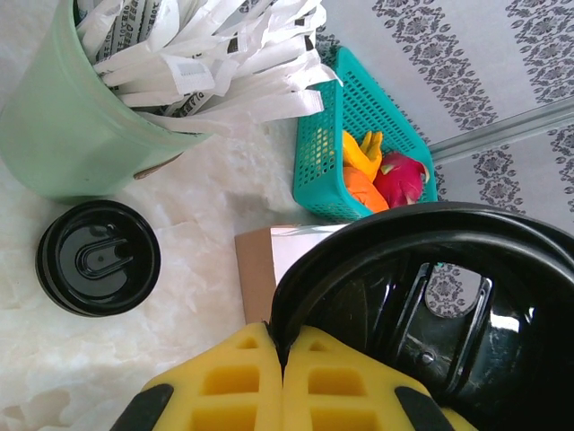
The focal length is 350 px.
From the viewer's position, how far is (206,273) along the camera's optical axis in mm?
380

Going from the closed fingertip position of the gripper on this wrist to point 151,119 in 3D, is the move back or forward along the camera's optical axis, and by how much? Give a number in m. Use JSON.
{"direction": "forward", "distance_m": 0.097}

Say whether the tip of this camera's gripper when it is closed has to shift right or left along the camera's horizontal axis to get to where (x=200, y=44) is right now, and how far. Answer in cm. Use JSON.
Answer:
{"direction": "left", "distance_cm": 3.4}

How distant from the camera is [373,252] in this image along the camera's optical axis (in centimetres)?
8.0

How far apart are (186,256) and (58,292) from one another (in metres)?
0.137

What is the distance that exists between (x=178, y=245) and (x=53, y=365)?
0.146 meters

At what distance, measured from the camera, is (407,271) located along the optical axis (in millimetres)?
96

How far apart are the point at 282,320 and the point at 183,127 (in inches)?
5.63

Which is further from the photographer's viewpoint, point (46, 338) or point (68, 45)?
point (46, 338)

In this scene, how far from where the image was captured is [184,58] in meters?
0.132

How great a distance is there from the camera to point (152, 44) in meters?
0.131

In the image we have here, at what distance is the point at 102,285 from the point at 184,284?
0.291 ft

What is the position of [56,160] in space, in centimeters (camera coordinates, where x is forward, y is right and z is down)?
(23.2, -14.9, -3.9)

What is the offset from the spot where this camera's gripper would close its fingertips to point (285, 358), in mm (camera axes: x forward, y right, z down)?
(-16, 0, -3)

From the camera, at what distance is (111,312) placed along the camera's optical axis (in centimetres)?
26.6

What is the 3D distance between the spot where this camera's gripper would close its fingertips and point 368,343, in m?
0.025

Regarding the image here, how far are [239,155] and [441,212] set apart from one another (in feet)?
1.310

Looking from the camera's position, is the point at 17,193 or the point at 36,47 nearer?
the point at 17,193

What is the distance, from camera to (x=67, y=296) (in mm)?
244

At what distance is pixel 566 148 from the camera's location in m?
0.640

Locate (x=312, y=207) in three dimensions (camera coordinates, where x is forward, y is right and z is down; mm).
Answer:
(516, 46, -15)

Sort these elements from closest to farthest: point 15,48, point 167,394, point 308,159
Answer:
point 167,394
point 15,48
point 308,159

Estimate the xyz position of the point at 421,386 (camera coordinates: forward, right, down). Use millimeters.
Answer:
(65, 26, 31)

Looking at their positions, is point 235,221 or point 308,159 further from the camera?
point 308,159

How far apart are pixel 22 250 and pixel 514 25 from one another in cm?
64.6

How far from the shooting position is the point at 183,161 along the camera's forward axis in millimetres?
390

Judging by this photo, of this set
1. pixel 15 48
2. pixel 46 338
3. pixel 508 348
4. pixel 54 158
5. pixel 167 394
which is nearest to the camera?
pixel 167 394
